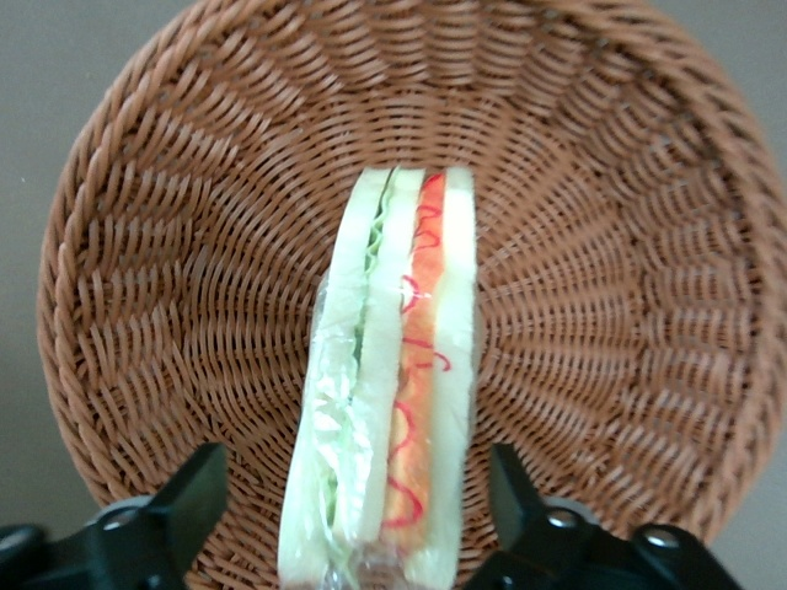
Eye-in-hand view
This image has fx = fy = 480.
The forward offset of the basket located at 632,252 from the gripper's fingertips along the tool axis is 7.0 centimetres.
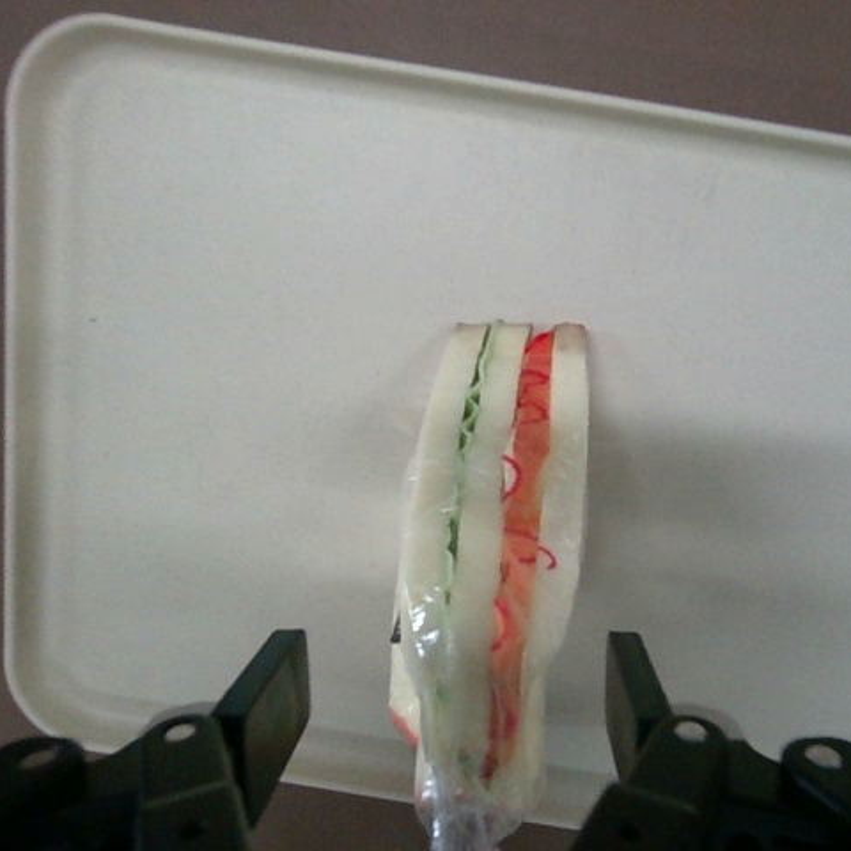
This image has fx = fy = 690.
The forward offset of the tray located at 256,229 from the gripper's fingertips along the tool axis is 9.3 centimetres.
